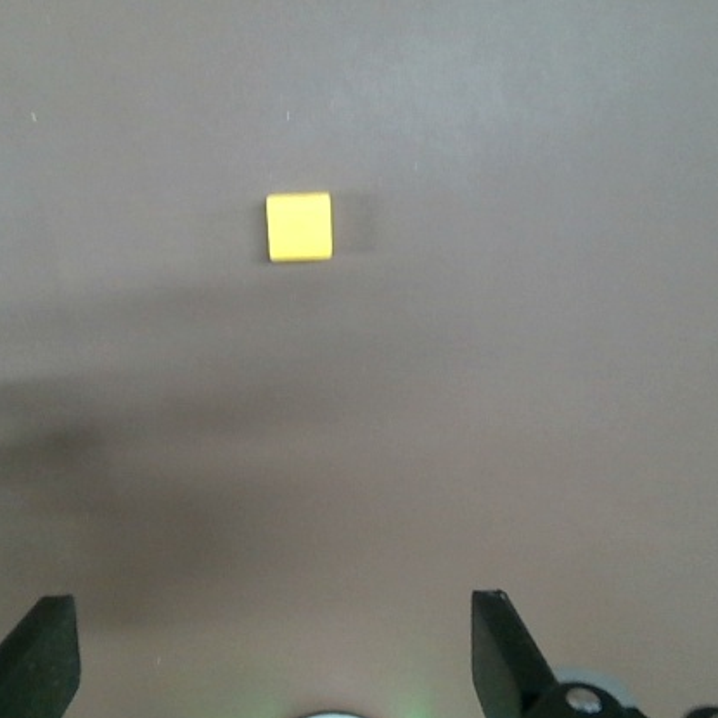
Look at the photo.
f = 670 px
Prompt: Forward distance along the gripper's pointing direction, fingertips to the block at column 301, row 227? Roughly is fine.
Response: 15 inches

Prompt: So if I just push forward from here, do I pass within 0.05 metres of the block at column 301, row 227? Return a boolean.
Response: False

